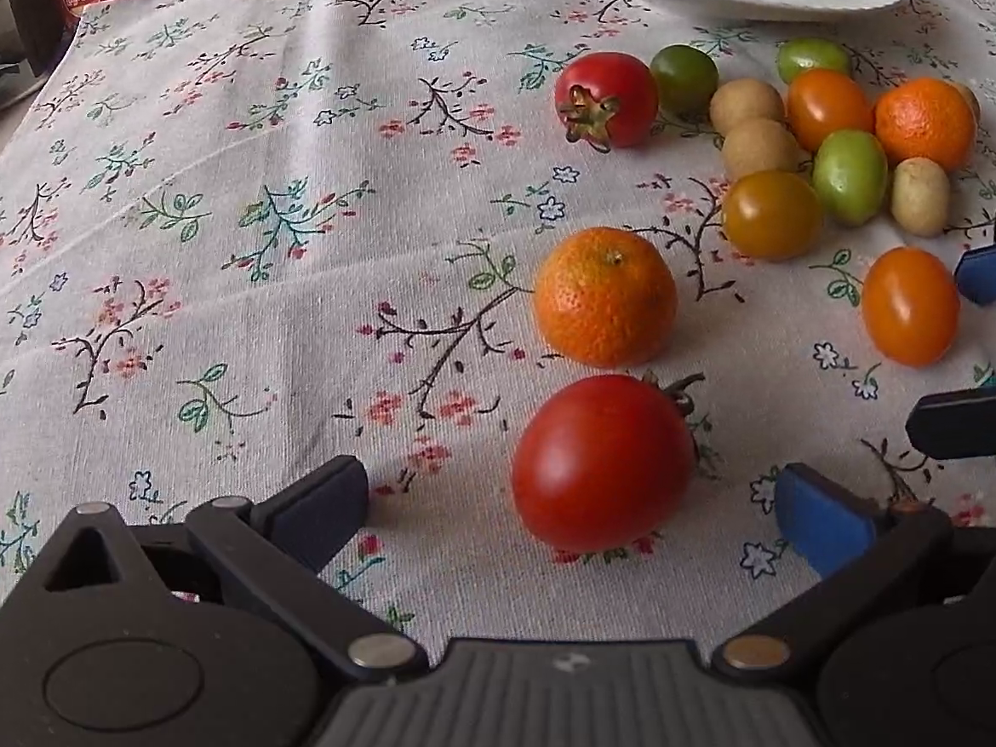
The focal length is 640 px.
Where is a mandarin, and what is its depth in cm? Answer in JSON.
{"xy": [605, 295], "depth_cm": 15.1}
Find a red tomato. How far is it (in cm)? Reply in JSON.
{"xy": [602, 461], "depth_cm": 11.8}
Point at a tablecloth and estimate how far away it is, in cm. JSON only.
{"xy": [205, 215], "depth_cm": 20.3}
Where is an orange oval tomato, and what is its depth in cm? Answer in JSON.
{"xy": [911, 307], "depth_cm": 15.6}
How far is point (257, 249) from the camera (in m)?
0.194
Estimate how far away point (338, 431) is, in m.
0.156
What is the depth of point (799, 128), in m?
0.218
